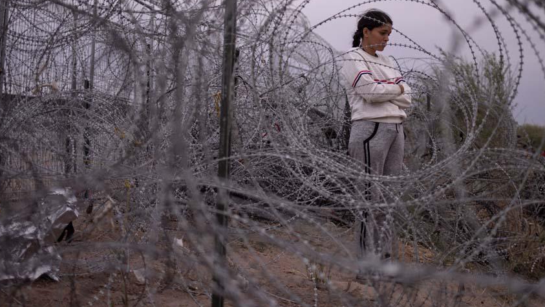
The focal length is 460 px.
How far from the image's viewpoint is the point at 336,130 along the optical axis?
211 inches

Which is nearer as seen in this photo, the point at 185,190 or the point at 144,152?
the point at 144,152

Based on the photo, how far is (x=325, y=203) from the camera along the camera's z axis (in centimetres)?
513

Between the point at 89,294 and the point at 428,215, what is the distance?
3.38 meters

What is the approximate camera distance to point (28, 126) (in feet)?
12.2

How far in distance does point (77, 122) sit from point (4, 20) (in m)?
1.00

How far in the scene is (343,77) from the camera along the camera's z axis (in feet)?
10.8

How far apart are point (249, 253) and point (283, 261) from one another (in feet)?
1.01

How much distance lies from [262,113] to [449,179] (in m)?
1.55

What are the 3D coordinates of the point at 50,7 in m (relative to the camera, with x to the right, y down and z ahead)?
(-1.63, -1.08, 3.46)

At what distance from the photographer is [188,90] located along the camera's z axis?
369 cm

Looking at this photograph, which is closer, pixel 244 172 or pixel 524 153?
pixel 524 153

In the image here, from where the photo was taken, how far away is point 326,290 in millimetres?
3244

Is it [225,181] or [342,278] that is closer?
[225,181]

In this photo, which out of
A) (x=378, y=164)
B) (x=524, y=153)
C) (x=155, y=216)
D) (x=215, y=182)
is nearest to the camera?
(x=215, y=182)

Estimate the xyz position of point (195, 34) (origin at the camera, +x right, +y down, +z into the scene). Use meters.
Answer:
(-0.32, -0.51, 1.96)

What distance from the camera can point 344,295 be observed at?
9.78 ft

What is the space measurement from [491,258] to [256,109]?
7.15ft

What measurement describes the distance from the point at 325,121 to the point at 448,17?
7.19 ft

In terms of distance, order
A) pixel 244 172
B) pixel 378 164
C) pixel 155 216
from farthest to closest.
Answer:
pixel 244 172, pixel 378 164, pixel 155 216

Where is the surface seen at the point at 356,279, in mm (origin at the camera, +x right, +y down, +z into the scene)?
(610, 905, 3339)

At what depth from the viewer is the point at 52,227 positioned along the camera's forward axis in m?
3.25

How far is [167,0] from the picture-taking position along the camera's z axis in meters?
1.72
